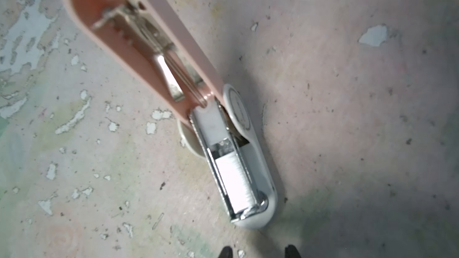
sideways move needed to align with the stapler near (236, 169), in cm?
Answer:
left by 0.8 cm
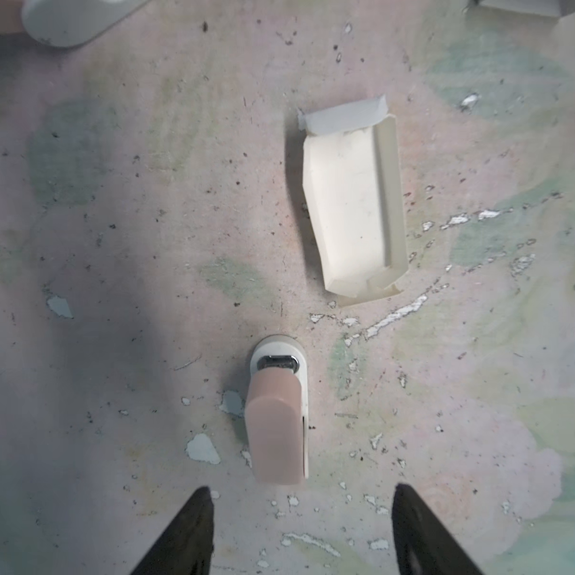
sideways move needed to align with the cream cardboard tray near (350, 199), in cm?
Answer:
right by 2.2 cm
